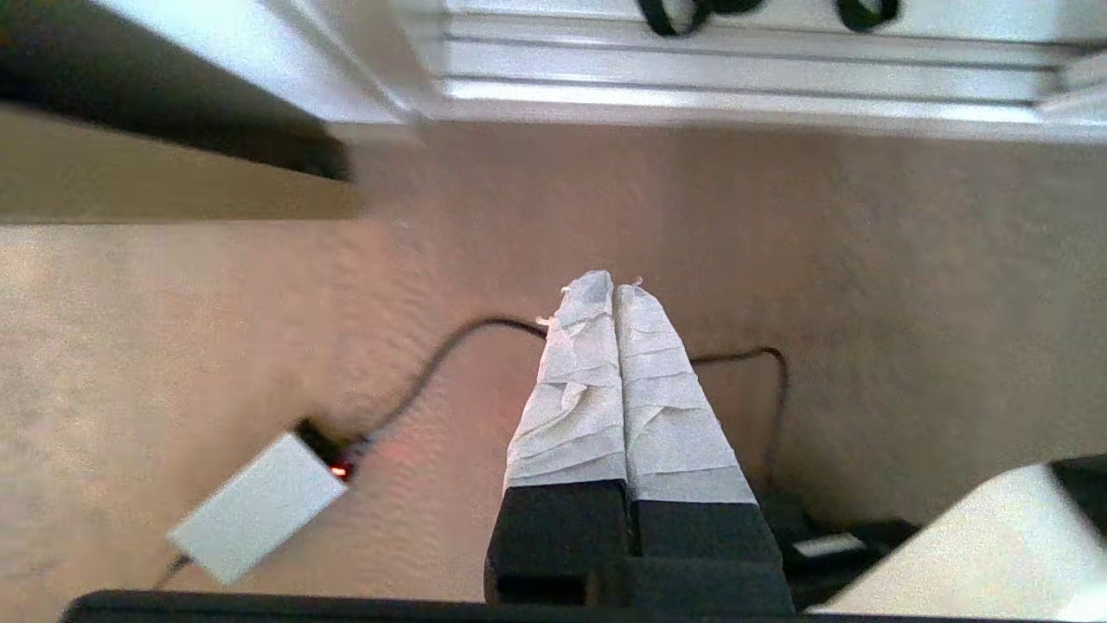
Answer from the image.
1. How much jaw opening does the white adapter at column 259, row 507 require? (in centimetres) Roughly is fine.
My estimate is 11 centimetres.
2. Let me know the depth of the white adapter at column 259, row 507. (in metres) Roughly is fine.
0.71 metres or so.
